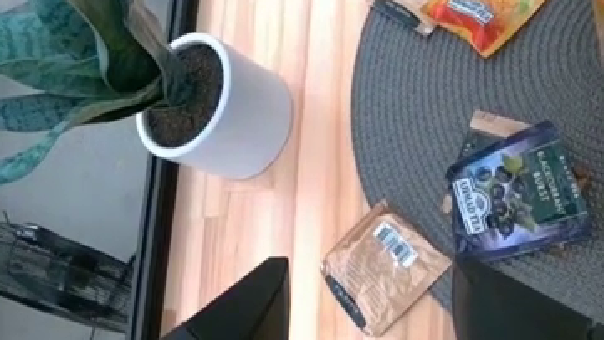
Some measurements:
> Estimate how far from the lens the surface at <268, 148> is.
It's roughly 412 millimeters from the lens.
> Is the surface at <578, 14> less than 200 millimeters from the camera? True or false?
False.
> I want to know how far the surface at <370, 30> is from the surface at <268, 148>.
114 millimeters
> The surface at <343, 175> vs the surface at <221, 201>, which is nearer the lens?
The surface at <343, 175> is closer to the camera.
